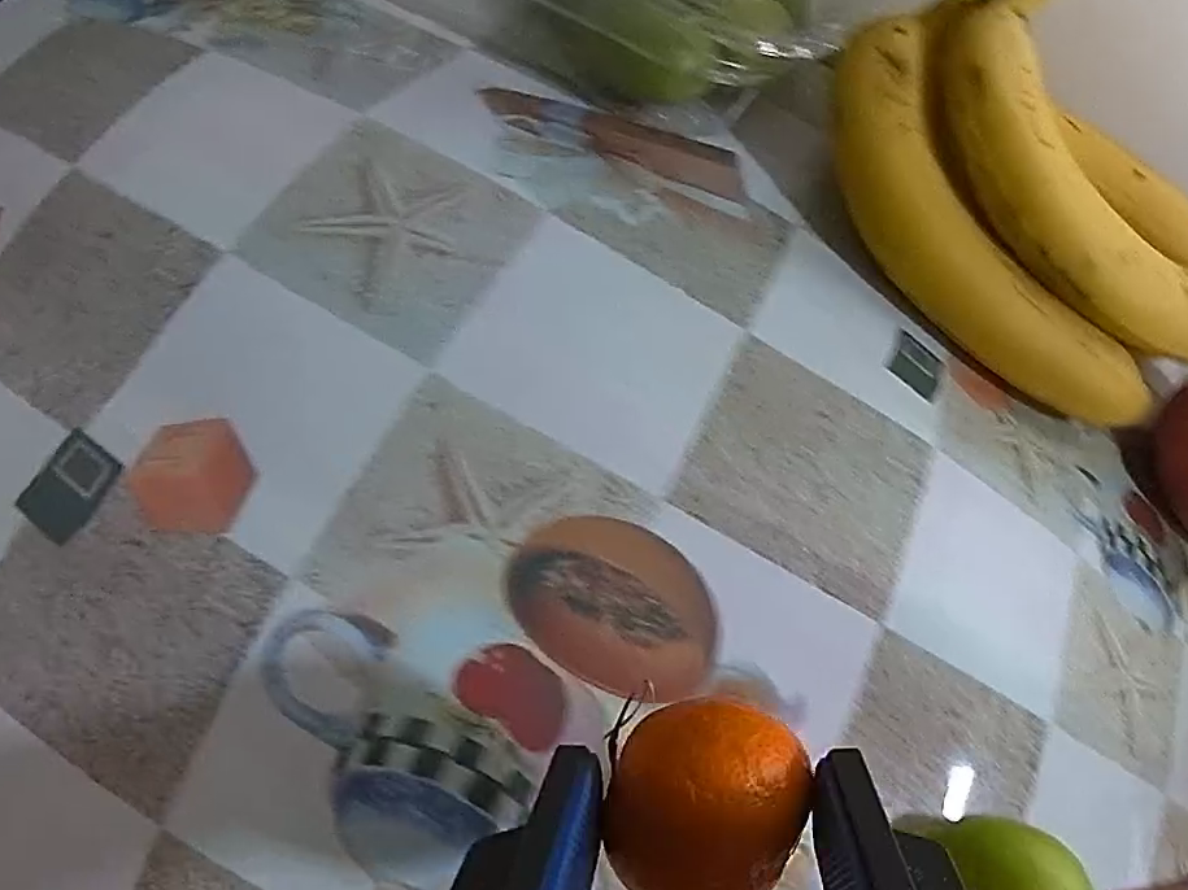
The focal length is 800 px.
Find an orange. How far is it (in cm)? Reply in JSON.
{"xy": [709, 789], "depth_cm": 11.1}
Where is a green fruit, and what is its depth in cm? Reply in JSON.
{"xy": [1005, 859], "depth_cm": 17.1}
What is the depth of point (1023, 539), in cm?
24.1
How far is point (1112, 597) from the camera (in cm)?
25.1
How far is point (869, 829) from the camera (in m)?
0.093
